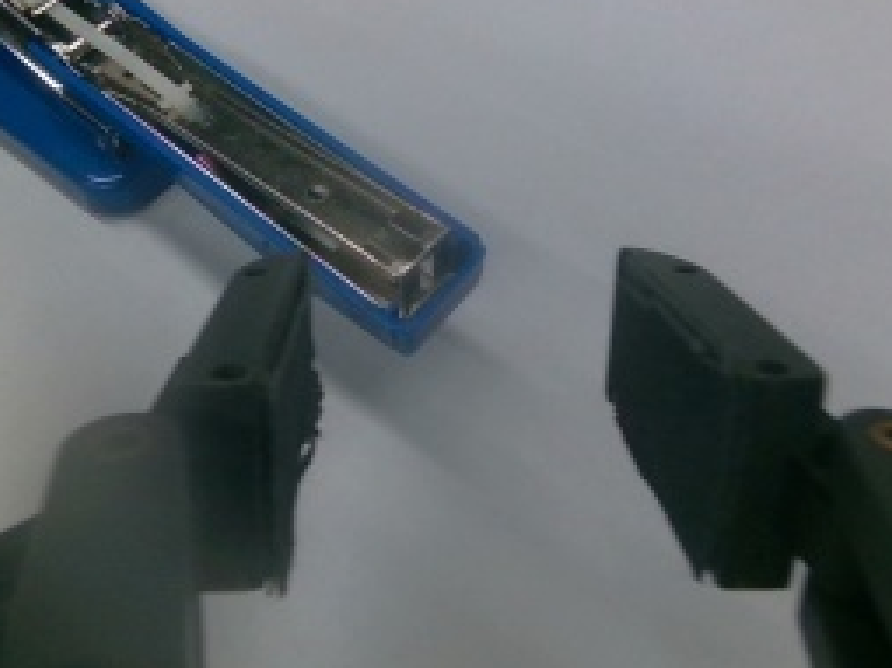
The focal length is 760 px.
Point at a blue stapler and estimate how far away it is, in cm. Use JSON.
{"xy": [131, 113], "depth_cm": 15.9}
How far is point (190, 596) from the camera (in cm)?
5.3
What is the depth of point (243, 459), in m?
0.07
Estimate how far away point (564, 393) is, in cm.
15.6
